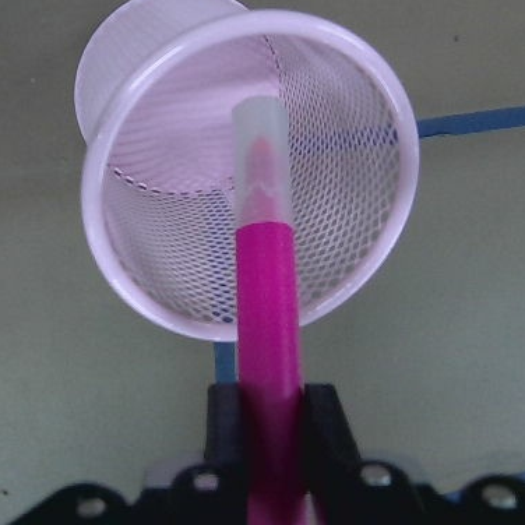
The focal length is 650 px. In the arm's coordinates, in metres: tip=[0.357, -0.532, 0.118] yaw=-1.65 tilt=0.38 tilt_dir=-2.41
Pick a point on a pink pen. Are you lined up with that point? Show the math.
Pink pen: pixel (267, 272)
Where the gripper would land: (271, 423)
Error right in the picture ≈ 0.003 m
Error up in the picture ≈ 0.035 m
Picture right, in the arm's axes = (cos(yaw), sin(yaw)) = (cos(-1.65), sin(-1.65)) = (-0.079, -0.997)
Picture up, in the arm's axes = (-sin(yaw), cos(yaw)) = (0.997, -0.079)
Move = error right × picture right + error up × picture up = 0.003 × (-0.079, -0.997) + 0.035 × (0.997, -0.079) = (0.035, -0.006) m
Goal = tip + move = (0.357, -0.532) + (0.035, -0.006) = (0.392, -0.538) m
Distance to move = √(0.035² + (-0.006)²) = 0.036 m
Lined up (within 0.02 m)? 0.036 ≥ 0.02, so no
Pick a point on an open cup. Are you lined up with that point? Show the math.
Open cup: pixel (165, 204)
Where the gripper would land: (271, 423)
Error right in the picture ≈ -0.003 m
Error up in the picture ≈ 0.017 m
Picture right, in the arm's axes = (cos(yaw), sin(yaw)) = (cos(-1.65), sin(-1.65)) = (-0.079, -0.997)
Picture up, in the arm's axes = (-sin(yaw), cos(yaw)) = (0.997, -0.079)
Move = error right × picture right + error up × picture up = -0.003 × (-0.079, -0.997) + 0.017 × (0.997, -0.079) = (0.017, 0.002) m
Goal = tip + move = (0.357, -0.532) + (0.017, 0.002) = (0.374, -0.530) m
Distance to move = √(0.017² + 0.002²) = 0.017 m
Lined up (within 0.02 m)? 0.017 < 0.02, so yes
